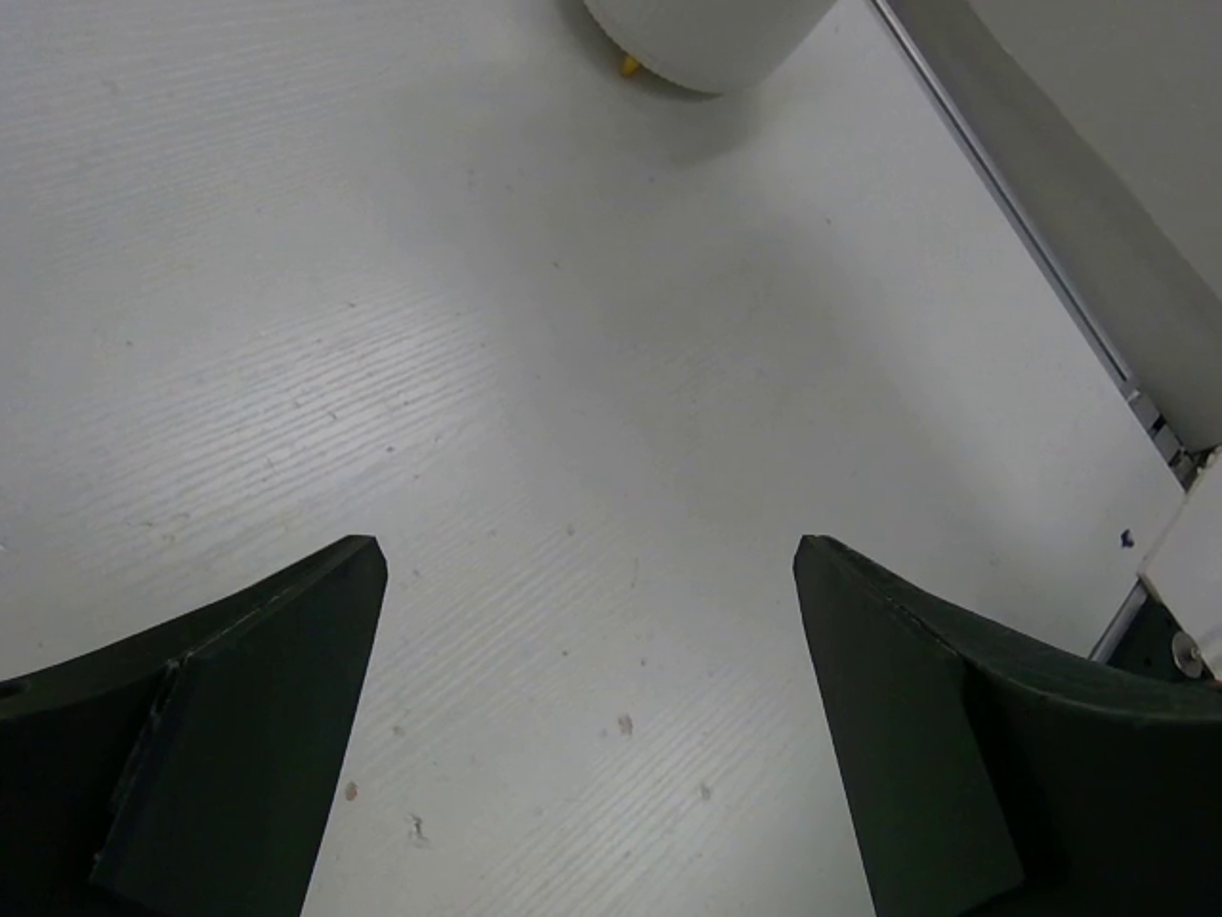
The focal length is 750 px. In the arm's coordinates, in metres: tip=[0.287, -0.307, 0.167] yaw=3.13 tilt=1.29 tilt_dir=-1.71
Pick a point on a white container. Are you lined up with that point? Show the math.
White container: pixel (711, 46)
Spot straight below the gripper: (426, 650)
Error right in the picture ≈ 0.109 m
Error up in the picture ≈ 0.310 m
Picture right, in the arm's axes = (cos(yaw), sin(yaw)) = (cos(3.13), sin(3.13)) = (-1.000, 0.012)
Picture up, in the arm's axes = (-sin(yaw), cos(yaw)) = (-0.012, -1.000)
Move = error right × picture right + error up × picture up = 0.109 × (-1.000, 0.012) + 0.310 × (-0.012, -1.000) = (-0.113, -0.309) m
New position = tip + move = (0.287, -0.307) + (-0.113, -0.309) = (0.174, -0.616) m
Distance to move = √((-0.113)² + (-0.309)²) = 0.329 m
Lined up (within 0.02 m)? 0.329 ≥ 0.02, so no
